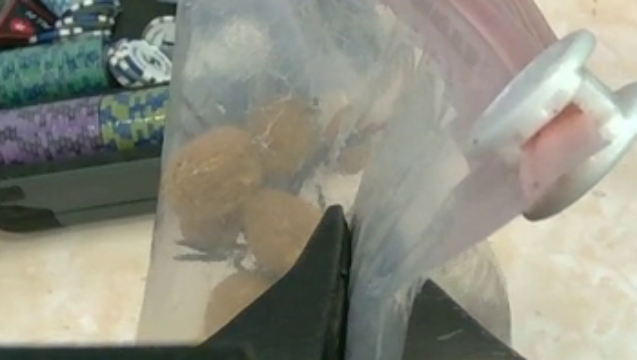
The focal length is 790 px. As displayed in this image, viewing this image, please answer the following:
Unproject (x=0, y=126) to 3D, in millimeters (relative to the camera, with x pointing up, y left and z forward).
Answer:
(31, 181, 457)

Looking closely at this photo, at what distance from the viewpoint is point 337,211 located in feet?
0.454

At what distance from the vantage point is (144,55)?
496mm

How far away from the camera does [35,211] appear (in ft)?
1.526

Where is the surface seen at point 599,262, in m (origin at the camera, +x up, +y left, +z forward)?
(-0.046, -0.157, 0.436)

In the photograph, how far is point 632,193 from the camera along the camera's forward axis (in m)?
0.464

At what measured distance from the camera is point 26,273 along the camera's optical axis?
47.0 cm

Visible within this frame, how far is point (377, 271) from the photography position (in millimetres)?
108

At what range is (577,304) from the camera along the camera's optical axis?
421 millimetres

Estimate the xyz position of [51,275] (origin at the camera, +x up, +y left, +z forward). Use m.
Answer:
(-0.054, 0.153, 0.467)

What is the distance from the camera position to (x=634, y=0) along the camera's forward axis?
579 millimetres

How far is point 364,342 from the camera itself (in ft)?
0.286
